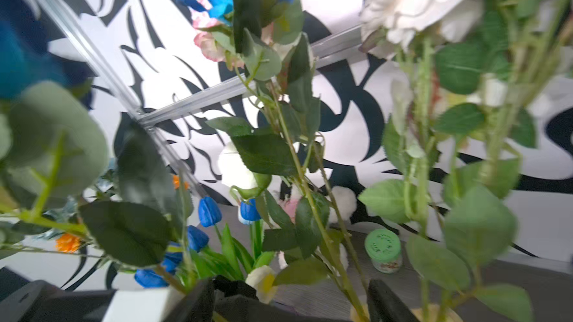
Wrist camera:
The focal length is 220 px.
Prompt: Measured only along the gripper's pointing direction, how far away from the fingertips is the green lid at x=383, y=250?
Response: For the fingertips to be even with the green lid at x=383, y=250, the arm must advance 25.5 centimetres.

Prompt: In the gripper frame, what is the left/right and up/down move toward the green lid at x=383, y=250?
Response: The sideways and vertical offset from the gripper's axis to the green lid at x=383, y=250 is 16.6 centimetres to the right and 24.7 centimetres down.

